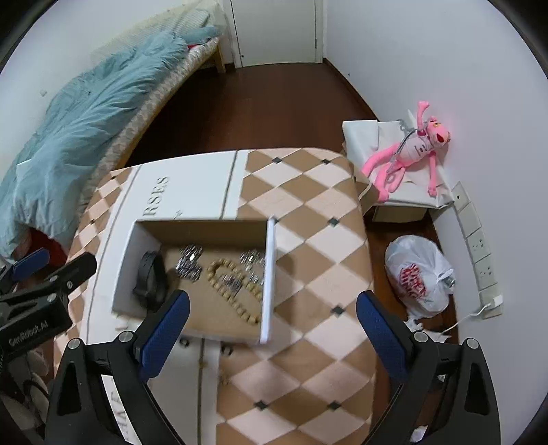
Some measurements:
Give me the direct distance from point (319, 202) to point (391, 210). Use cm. around 46.1 centimetres
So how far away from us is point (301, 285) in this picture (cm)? around 25.0 centimetres
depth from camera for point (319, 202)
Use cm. around 30.3 centimetres
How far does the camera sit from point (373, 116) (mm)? around 1043 millimetres
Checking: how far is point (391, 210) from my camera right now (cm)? around 62.5 centimetres
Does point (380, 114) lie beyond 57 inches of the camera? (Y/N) N
